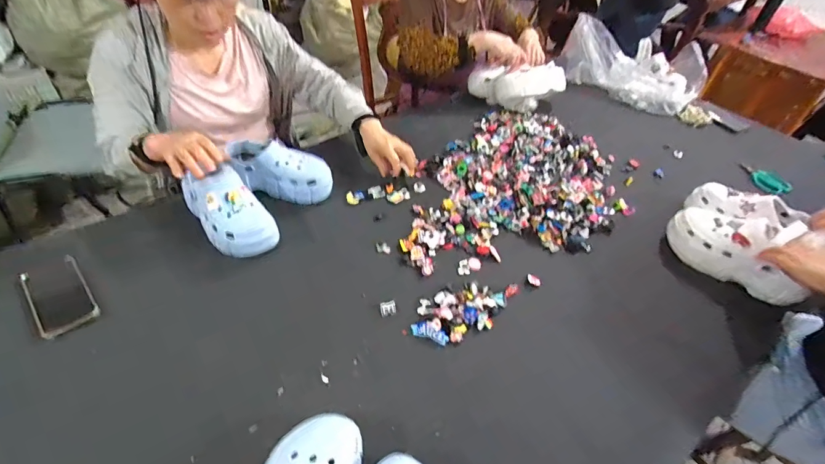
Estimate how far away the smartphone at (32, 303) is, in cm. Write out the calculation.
Opposite edges: (25, 272), (53, 339)
Actual span across the line of sight ≈ 12.3 cm
Span in the image = sqrt((53 - 25)^2 + (339 - 272)^2) = 73 px
Focal length ≈ 400 px
Depth = focal length * actual span / span in the image = 400 * 12.3 / 73 = 67.4 cm
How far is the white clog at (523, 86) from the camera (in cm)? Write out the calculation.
Opposite edges: (467, 90), (566, 83)
Actual span across the line of sight ≈ 31.0 cm
Span in the image = sqrt((566 - 467)^2 + (90 - 83)^2) = 99 px
Depth = focal length * actual span / span in the image = 400 * 31.0 / 99 = 125.3 cm
